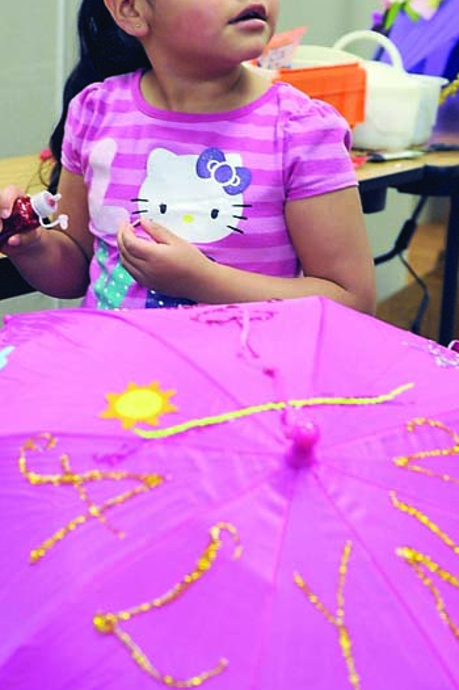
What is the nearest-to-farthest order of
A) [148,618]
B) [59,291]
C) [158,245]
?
[148,618], [158,245], [59,291]

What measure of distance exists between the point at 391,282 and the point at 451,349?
3.69 metres

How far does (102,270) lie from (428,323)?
112 inches

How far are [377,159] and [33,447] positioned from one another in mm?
1772

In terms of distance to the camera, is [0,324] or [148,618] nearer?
[148,618]

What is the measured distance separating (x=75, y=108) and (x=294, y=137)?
33 cm

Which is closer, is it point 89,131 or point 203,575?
point 203,575

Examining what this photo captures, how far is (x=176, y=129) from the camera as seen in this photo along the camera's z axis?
5.92 feet

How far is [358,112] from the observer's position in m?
2.72

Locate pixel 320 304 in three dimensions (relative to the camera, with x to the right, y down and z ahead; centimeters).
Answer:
(8, -3, 125)

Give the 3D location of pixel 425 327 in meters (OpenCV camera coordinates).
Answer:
(0.62, -0.06, 4.54)

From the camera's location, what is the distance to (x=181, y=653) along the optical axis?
0.89 metres

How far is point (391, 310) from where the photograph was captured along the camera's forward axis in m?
4.75

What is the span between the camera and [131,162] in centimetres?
182

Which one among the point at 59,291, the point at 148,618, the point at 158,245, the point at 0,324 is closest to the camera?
the point at 148,618

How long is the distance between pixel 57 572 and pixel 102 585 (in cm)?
4

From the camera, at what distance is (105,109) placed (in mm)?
1887

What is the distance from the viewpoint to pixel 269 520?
0.96 m

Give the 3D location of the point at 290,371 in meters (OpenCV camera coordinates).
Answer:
(0.05, 0.02, 1.10)

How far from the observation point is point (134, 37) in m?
1.95

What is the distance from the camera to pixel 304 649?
2.96ft

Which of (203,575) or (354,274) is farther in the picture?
(354,274)

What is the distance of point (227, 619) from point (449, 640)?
0.15 metres
